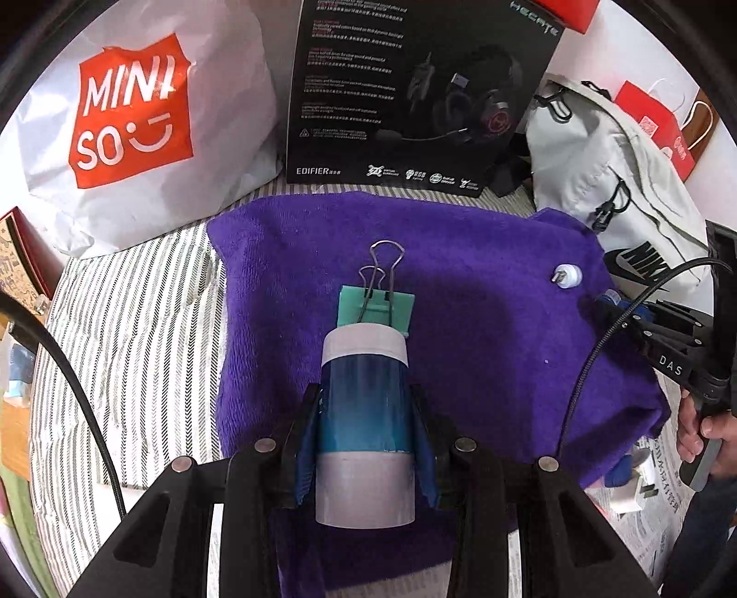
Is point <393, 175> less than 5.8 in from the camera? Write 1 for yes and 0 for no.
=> 0
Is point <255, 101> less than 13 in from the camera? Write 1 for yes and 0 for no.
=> 1
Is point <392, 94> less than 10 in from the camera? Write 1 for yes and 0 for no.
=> 1
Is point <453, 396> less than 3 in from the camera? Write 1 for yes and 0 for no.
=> 0
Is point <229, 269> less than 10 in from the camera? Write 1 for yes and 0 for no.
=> 1
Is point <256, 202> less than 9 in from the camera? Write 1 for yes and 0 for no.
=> 1
